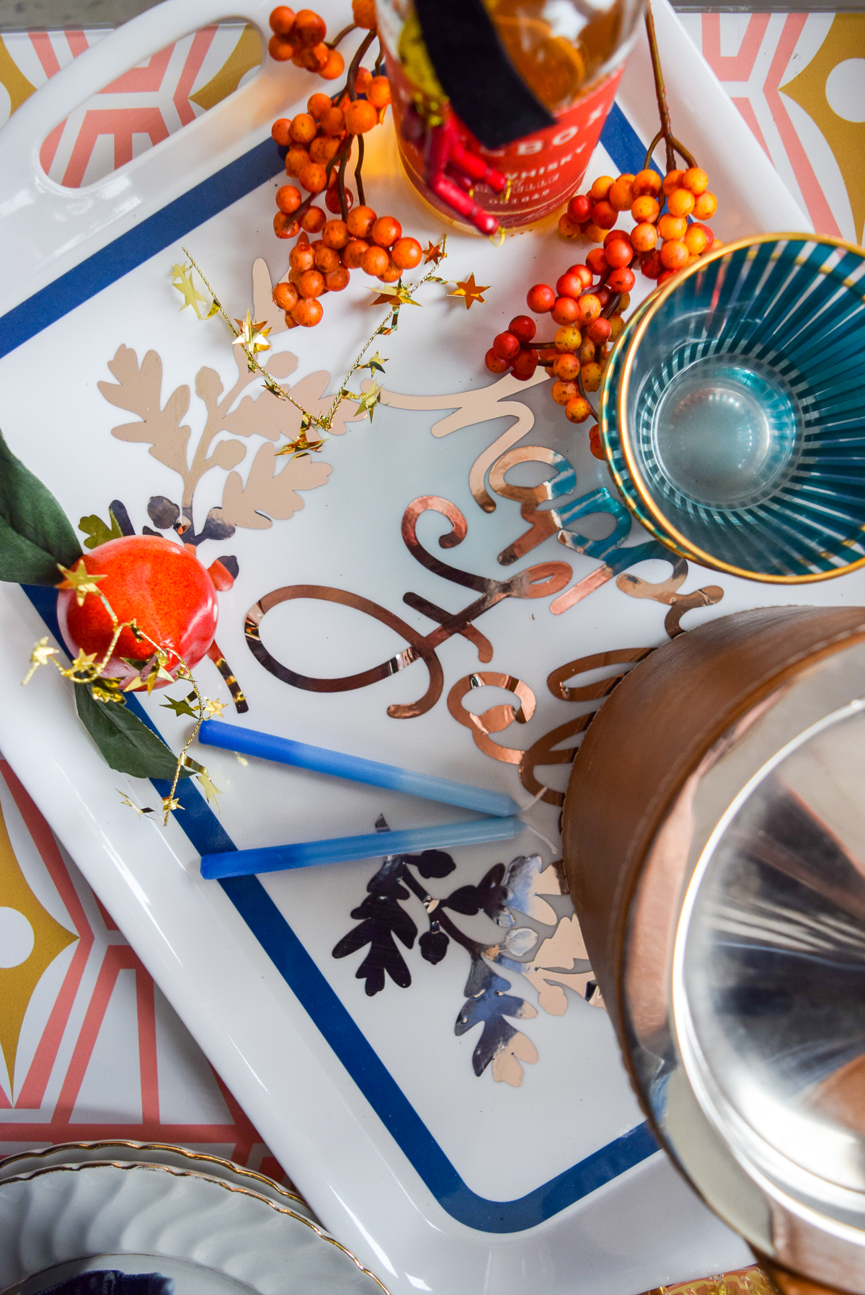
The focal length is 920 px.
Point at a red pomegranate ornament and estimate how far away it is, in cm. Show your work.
Position in the image: (144, 601)
Opposite edges: (58, 618), (215, 596)
Size in the image = sqrt((215 - 58)^2 + (618 - 596)^2) = 159 px
Physical size ≈ 5.0 cm
Depth = focal length * physical size / size in the image = 920 * 5.0 / 159 = 28.9 cm
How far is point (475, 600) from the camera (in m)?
0.316
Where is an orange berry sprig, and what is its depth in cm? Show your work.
Position in the image: (326, 173)
Opposite edges: (313, 326), (355, 0)
Size in the image = sqrt((355 - 313)^2 + (326 - 0)^2) = 329 px
Physical size ≈ 10.5 cm
Depth = focal length * physical size / size in the image = 920 * 10.5 / 329 = 29.4 cm
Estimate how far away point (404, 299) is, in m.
0.301
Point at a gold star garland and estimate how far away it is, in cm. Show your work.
Position in the image: (258, 341)
Opposite edges: (180, 307), (445, 281)
Size in the image = sqrt((445 - 180)^2 + (307 - 281)^2) = 266 px
Physical size ≈ 8.9 cm
Depth = focal length * physical size / size in the image = 920 * 8.9 / 266 = 30.8 cm
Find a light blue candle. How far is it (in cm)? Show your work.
Position in the image: (355, 769)
Opposite edges: (199, 730), (517, 808)
Size in the image = sqrt((517 - 199)^2 + (808 - 730)^2) = 327 px
Physical size ≈ 11.1 cm
Depth = focal length * physical size / size in the image = 920 * 11.1 / 327 = 31.2 cm
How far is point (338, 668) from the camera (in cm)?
31.6
